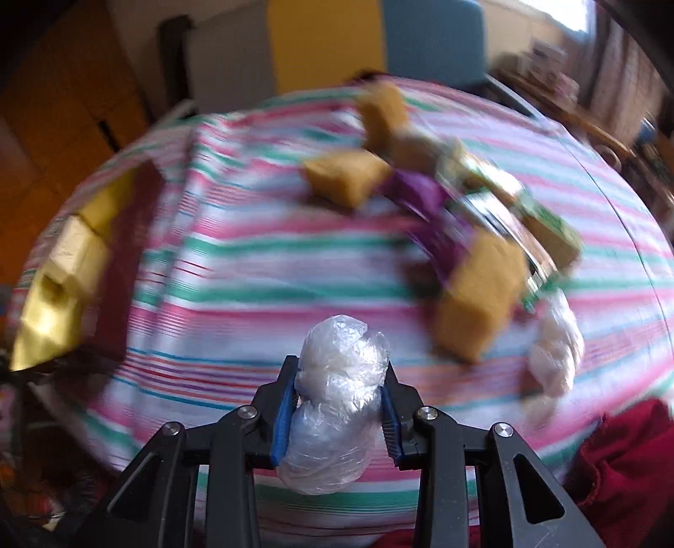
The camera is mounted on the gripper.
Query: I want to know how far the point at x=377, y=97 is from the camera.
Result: 23.3 cm
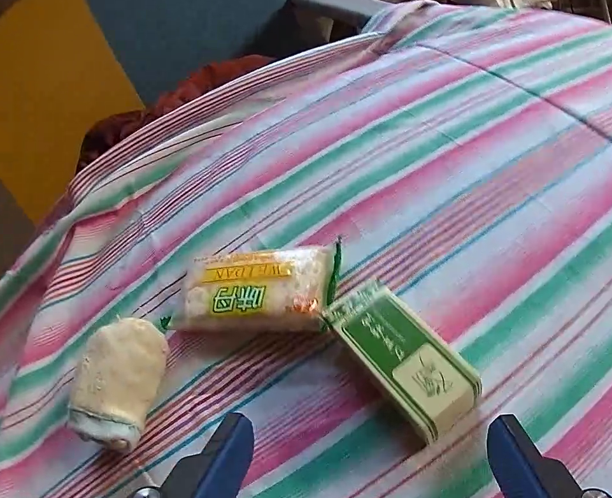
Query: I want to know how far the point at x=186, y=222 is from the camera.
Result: 30.4 cm
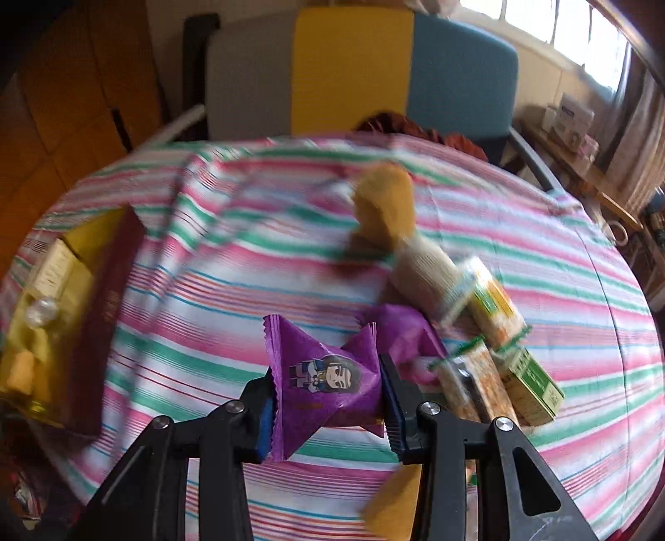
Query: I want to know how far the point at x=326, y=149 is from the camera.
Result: 31.5 cm
